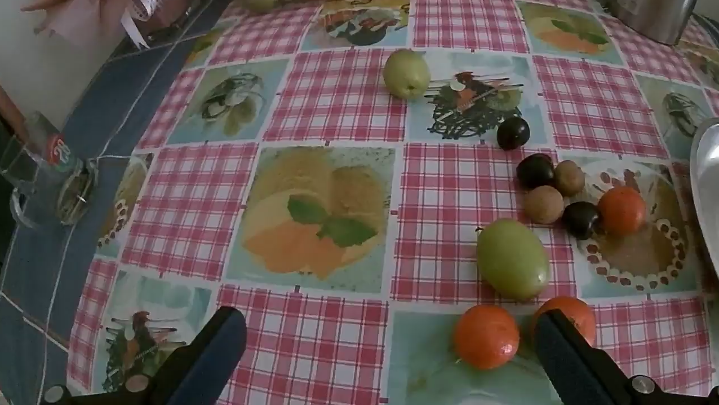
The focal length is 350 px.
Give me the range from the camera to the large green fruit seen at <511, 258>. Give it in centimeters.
about 18.4 centimeters
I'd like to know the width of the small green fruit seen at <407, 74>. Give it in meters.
about 0.040 meters
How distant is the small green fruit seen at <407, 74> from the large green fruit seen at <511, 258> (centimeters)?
about 16.8 centimeters
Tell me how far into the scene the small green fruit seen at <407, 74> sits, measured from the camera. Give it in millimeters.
about 266 millimeters
